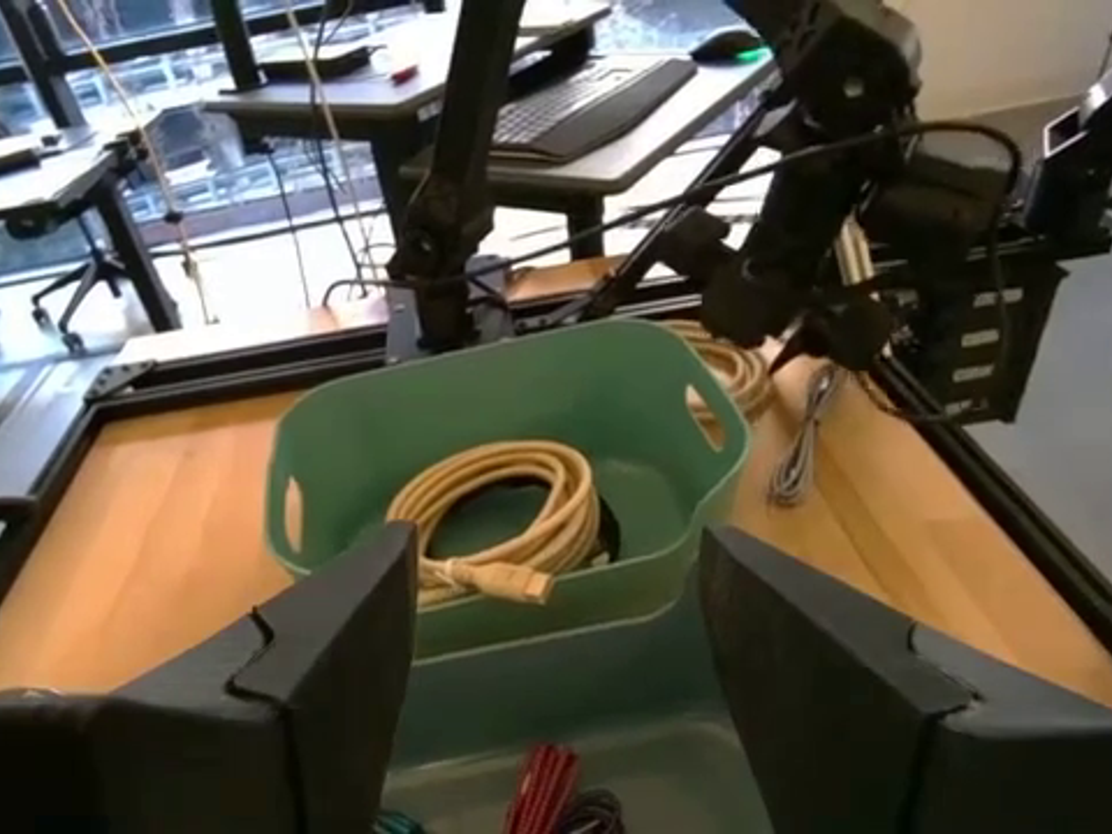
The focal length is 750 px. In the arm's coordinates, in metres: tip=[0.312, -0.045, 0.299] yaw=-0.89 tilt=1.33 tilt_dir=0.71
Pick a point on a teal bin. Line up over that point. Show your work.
Teal bin: pixel (584, 385)
Where the gripper would land: below the picture
Offset right in the picture ≈ 0.031 m
Offset up in the picture ≈ 0.374 m
Picture right, in the arm's axes = (cos(yaw), sin(yaw)) = (cos(-0.89), sin(-0.89)) = (0.629, -0.777)
Picture up, in the arm's axes = (-sin(yaw), cos(yaw)) = (0.777, 0.629)
Move = offset right * picture right + offset up * picture up = 0.031 * (0.629, -0.777) + 0.374 * (0.777, 0.629) = (0.310, 0.211) m
Target = tip + move = (0.312, -0.045) + (0.310, 0.211) = (0.622, 0.166) m
Distance to move = sqrt(0.310^2 + 0.211^2) = 0.375 m
Lined up before moving (within 0.02 m)? 0.375 >= 0.02, so no
